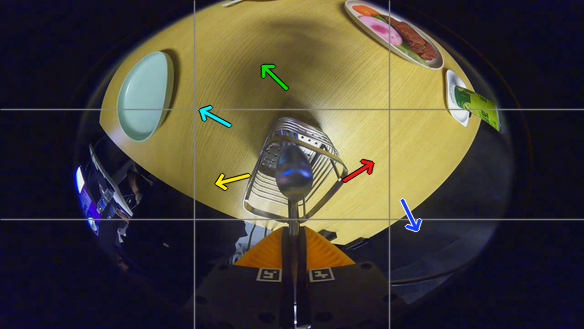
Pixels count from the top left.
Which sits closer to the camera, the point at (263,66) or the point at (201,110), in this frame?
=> the point at (263,66)
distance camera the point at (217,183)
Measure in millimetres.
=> 250 mm
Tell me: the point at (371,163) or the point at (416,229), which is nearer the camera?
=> the point at (371,163)
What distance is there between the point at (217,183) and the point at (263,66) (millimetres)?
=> 235 mm
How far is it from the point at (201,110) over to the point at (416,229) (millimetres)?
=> 616 mm
